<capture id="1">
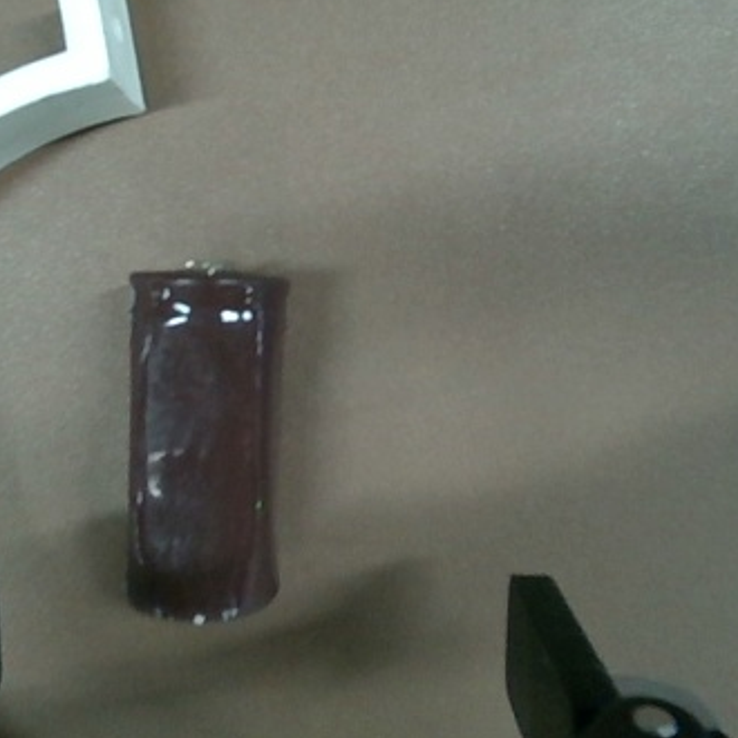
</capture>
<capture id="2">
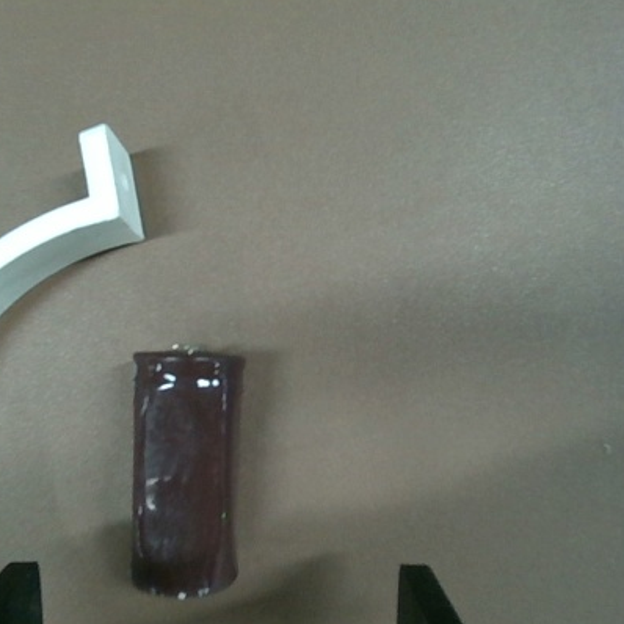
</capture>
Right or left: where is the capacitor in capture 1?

left

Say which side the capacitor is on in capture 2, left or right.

left

